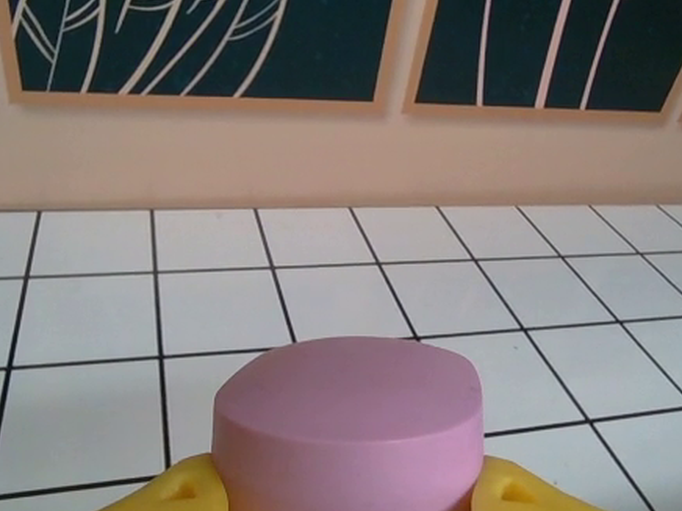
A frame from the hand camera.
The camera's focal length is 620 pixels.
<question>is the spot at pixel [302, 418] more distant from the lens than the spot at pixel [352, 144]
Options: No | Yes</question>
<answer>No</answer>
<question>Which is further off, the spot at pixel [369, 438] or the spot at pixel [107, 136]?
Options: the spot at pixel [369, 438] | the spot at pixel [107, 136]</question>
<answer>the spot at pixel [107, 136]</answer>
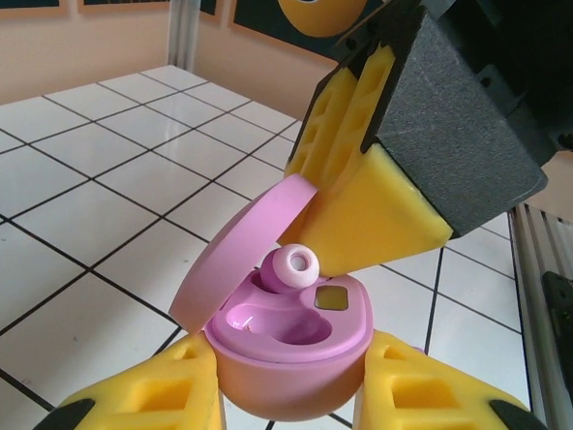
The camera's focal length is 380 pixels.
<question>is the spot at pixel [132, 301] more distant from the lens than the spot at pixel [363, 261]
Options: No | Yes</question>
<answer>Yes</answer>
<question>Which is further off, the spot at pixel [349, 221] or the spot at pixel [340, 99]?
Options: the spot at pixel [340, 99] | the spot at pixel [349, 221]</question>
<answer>the spot at pixel [340, 99]</answer>
